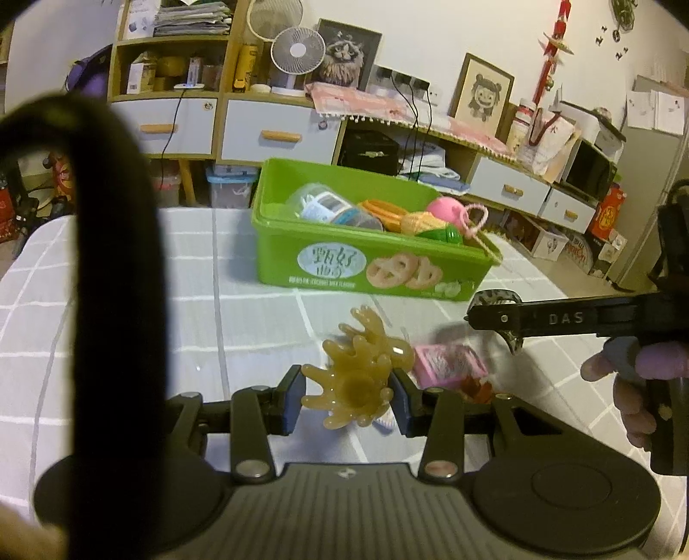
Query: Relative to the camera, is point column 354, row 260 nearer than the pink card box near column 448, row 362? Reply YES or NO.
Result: NO
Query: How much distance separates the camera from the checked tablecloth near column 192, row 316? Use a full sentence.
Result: From the viewpoint of this photo, the checked tablecloth near column 192, row 316 is 23.2 cm away.
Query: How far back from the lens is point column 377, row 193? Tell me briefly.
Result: The depth of point column 377, row 193 is 44.3 cm.
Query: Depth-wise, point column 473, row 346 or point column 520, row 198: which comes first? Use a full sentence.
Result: In this photo, of point column 473, row 346 and point column 520, row 198, the one closer to the camera is point column 473, row 346.
